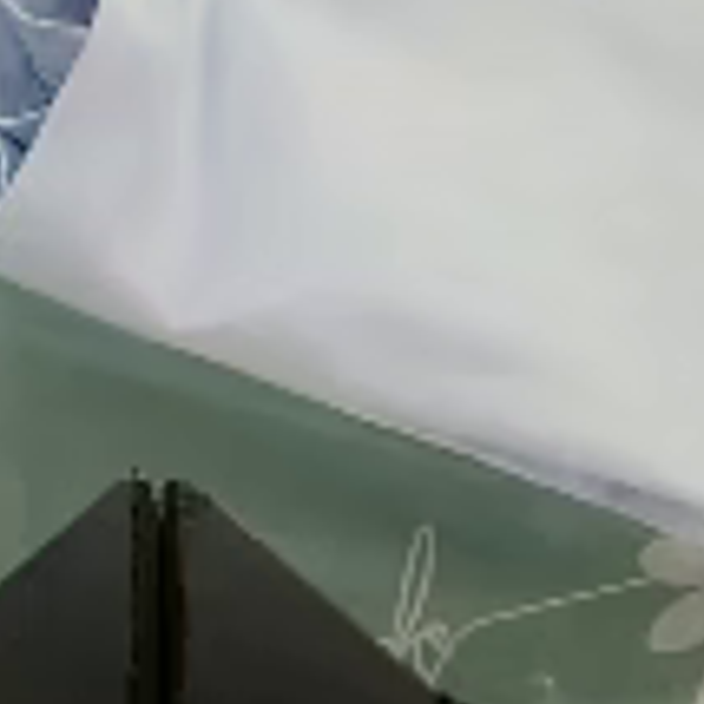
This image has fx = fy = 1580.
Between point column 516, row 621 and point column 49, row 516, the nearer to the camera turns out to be point column 49, row 516.
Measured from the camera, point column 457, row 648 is 39.0 centimeters away.
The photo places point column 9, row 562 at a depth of 32.0 centimeters.
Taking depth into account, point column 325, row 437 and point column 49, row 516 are 7.1 centimeters apart.
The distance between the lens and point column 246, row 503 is 35.3 centimeters.
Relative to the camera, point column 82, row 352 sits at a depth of 32.9 centimeters.
